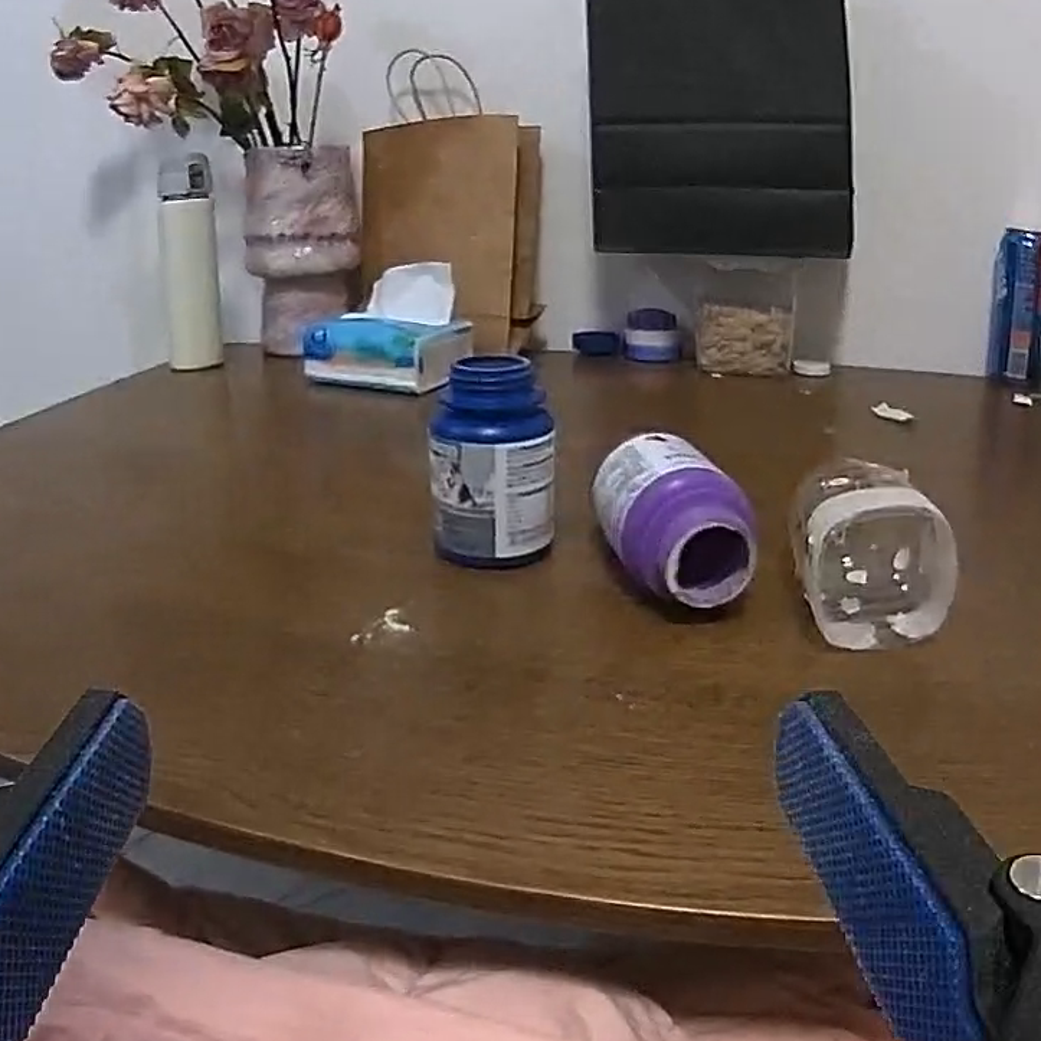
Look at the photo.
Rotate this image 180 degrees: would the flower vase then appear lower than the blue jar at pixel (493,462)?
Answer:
Yes.
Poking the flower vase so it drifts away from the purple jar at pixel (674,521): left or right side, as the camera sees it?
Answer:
Right.
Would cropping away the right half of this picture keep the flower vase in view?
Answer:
Yes.
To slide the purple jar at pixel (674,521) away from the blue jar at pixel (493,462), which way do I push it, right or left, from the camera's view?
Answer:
Right.
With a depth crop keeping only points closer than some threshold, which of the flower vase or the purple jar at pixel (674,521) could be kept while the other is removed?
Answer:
The purple jar.
